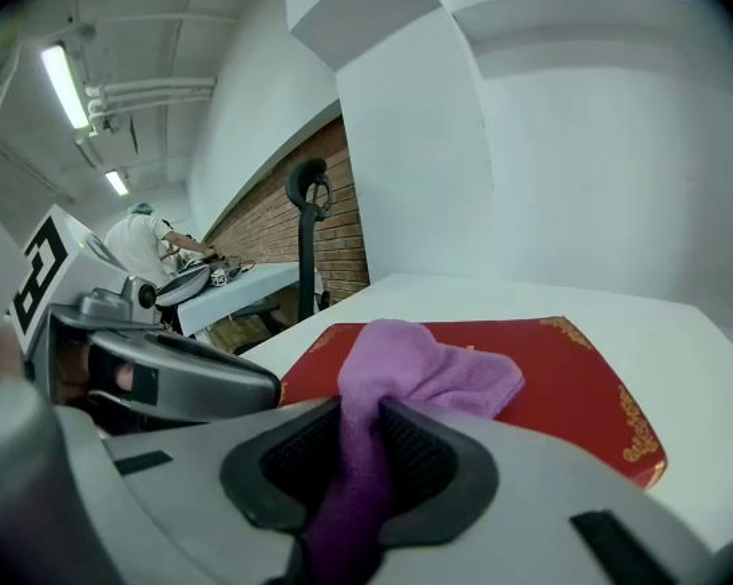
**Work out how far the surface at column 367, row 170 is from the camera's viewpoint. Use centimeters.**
Roughly 55 centimeters

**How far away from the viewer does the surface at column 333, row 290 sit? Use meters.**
Roughly 1.21 meters

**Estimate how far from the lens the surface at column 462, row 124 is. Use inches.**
Roughly 14 inches

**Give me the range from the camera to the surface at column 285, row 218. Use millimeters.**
Roughly 1274 millimeters

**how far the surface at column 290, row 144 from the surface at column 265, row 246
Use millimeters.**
Roughly 987 millimeters

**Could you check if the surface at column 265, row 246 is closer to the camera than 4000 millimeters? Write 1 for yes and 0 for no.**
1

